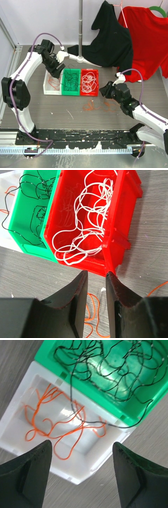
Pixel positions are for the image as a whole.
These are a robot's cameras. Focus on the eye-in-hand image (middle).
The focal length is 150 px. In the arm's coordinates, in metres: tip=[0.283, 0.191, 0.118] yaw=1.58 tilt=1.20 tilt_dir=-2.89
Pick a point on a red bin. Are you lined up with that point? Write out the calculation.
Red bin: at (117, 236)
Where the gripper would land, going straight down: (132, 281)
Error right in the image ≈ 0.004 m
Error up in the image ≈ 0.055 m
Image right, in the arm's axes = (cos(yaw), sin(yaw)) = (cos(1.58), sin(1.58)) = (-0.009, 1.000)
Image up, in the arm's axes = (-sin(yaw), cos(yaw)) = (-1.000, -0.009)
Move = error right × image right + error up × image up = 0.004 × (-0.009, 1.000) + 0.055 × (-1.000, -0.009) = (-0.055, 0.004) m
Goal = tip + move = (0.283, 0.191) + (-0.055, 0.004) = (0.228, 0.195) m
Length of the move = √((-0.055)² + 0.004²) = 0.055 m
Lined up (within 0.02 m)? 0.055 ≥ 0.02, so no
